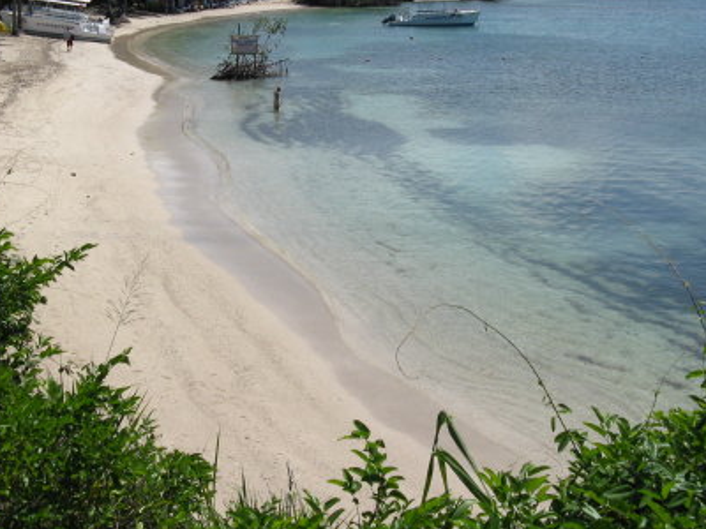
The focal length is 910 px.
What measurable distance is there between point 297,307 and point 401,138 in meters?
16.7

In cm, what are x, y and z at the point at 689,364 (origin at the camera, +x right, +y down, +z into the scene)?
(526, 155, 1450)

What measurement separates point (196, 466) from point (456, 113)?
1285 inches

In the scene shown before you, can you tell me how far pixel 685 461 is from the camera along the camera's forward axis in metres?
3.97

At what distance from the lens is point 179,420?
38.4ft

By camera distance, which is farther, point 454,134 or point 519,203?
point 454,134

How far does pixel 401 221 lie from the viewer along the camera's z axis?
21.6 meters

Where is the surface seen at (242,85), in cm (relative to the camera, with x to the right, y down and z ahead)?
(-518, -841, 4254)

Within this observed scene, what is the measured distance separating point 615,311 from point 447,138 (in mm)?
16499

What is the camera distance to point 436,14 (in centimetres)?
7749

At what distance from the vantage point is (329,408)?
12.7 meters

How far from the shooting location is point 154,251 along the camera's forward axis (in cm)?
1826

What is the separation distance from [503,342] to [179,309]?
17.9ft

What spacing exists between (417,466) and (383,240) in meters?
9.29

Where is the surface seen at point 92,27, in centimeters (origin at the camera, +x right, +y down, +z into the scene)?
(-1495, -1363, 5175)

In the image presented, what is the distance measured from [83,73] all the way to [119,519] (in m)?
37.9

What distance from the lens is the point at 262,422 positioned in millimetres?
11961

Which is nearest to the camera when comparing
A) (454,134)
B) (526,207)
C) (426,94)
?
(526,207)

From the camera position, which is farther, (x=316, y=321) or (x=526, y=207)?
(x=526, y=207)

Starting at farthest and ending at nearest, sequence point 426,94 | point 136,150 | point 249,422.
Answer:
point 426,94 > point 136,150 > point 249,422

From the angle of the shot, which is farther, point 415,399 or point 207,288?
point 207,288

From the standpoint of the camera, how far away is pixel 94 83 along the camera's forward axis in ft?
125

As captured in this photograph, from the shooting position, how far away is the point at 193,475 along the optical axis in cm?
579
